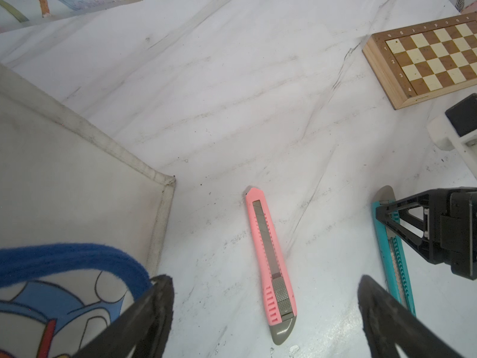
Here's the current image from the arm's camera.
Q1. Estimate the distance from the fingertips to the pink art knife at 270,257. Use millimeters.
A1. 144 mm in a straight line.

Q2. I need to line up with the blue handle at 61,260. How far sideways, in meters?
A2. 0.095 m to the left, more or less.

